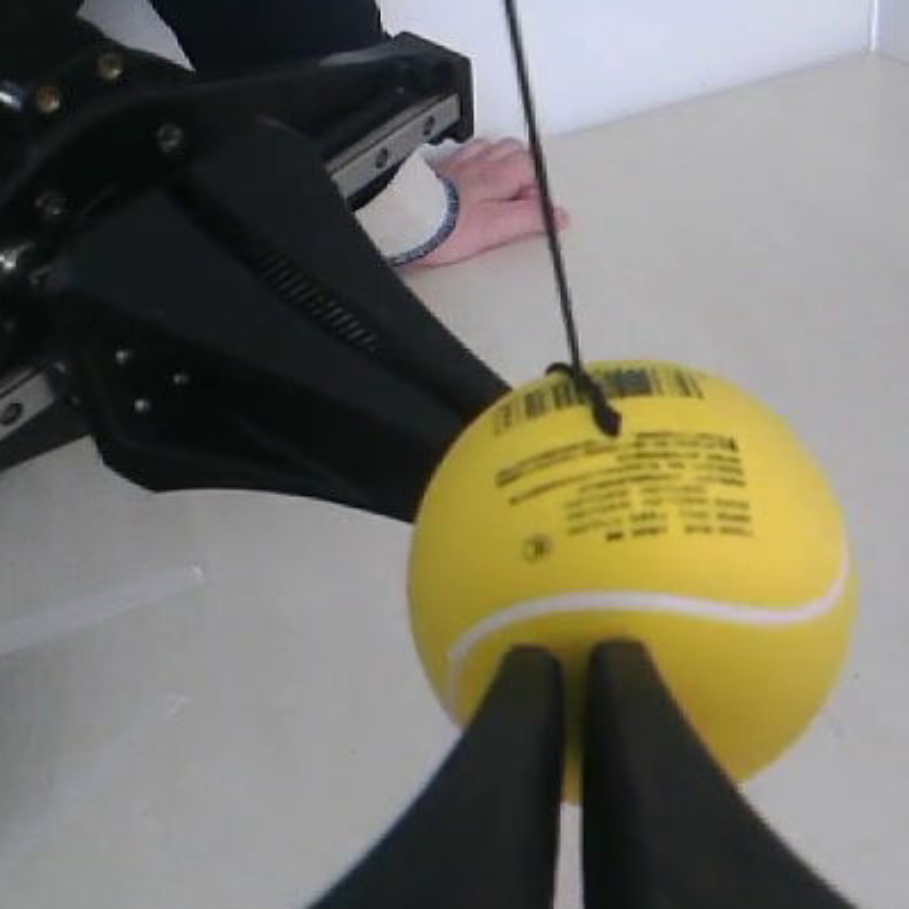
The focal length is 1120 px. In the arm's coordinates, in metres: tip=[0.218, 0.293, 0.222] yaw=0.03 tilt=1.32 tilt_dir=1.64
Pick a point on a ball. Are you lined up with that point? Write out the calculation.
Ball: pixel (632, 541)
Spot straight below the gripper: (577, 717)
Error right in the picture ≈ 0.007 m
Error up in the picture ≈ 0.007 m
Picture right, in the arm's axes = (cos(yaw), sin(yaw)) = (cos(0.03), sin(0.03)) = (1.000, 0.030)
Picture up, in the arm's axes = (-sin(yaw), cos(yaw)) = (-0.030, 1.000)
Move = error right × picture right + error up × picture up = 0.007 × (1.000, 0.030) + 0.007 × (-0.030, 1.000) = (0.007, 0.007) m
New position = tip + move = (0.218, 0.293) + (0.007, 0.007) = (0.225, 0.300) m
Distance to move = √(0.007² + 0.007²) = 0.010 m
Lined up (within 0.02 m)? 0.010 < 0.02, so yes
